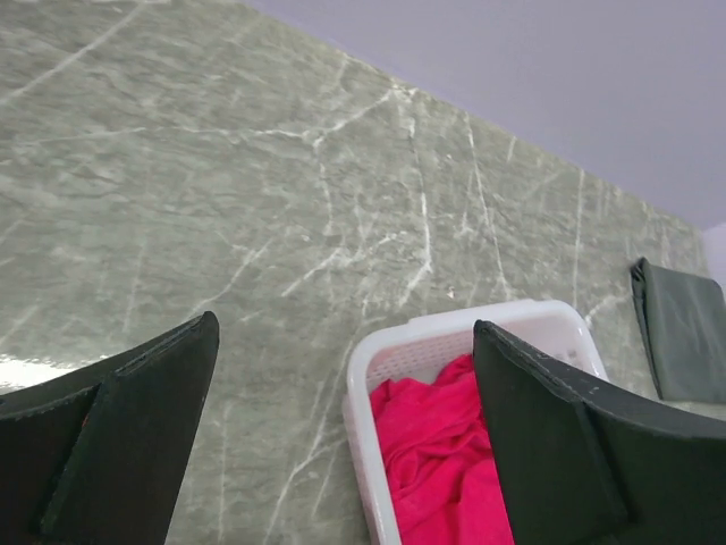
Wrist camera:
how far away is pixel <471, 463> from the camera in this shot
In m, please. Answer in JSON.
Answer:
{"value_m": 0.401}
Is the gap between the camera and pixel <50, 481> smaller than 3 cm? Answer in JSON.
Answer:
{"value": false}
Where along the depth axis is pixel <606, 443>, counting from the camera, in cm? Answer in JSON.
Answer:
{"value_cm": 6.8}
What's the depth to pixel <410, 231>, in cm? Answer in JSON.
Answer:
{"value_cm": 50.5}
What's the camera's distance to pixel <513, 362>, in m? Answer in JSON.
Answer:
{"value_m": 0.110}
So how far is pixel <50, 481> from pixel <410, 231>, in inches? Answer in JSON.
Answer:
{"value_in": 17.9}
